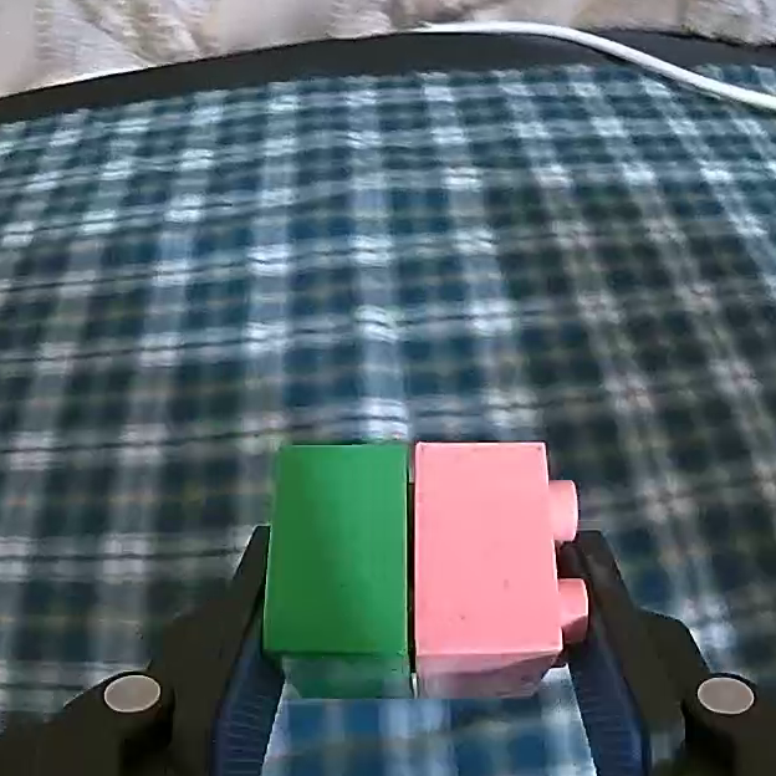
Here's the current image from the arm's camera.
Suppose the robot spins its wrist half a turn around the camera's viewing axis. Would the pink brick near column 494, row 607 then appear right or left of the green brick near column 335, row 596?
left
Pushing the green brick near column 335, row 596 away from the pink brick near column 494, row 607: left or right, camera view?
left
